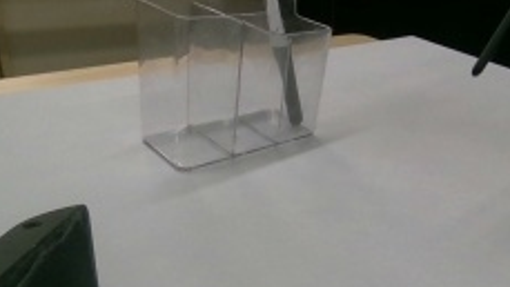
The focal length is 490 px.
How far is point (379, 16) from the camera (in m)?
1.40
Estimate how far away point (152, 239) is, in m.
0.26
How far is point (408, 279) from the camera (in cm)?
25.4
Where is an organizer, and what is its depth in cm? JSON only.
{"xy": [230, 76], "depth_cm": 30.6}
